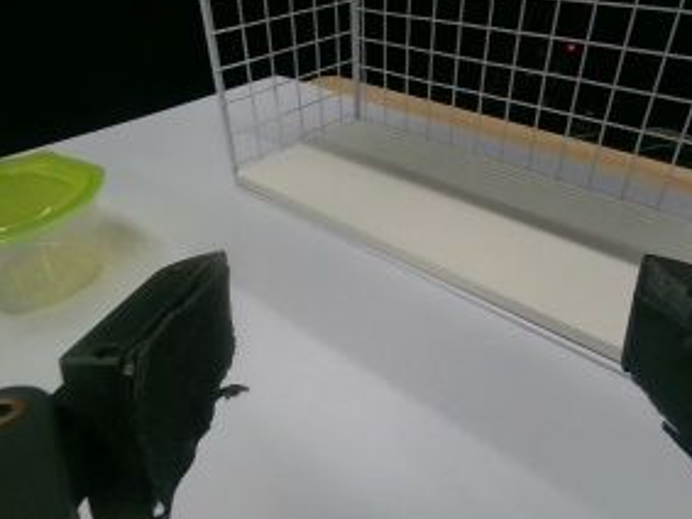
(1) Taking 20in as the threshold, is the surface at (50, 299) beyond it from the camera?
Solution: No.
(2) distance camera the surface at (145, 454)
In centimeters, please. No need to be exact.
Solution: It's about 7cm away.
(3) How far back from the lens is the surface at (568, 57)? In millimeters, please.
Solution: 472mm from the camera.
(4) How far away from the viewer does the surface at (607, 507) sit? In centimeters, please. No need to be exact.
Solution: The camera is 21cm from the surface at (607, 507).
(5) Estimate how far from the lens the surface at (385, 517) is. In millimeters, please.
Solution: 214mm.
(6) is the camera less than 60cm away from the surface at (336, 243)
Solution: Yes.
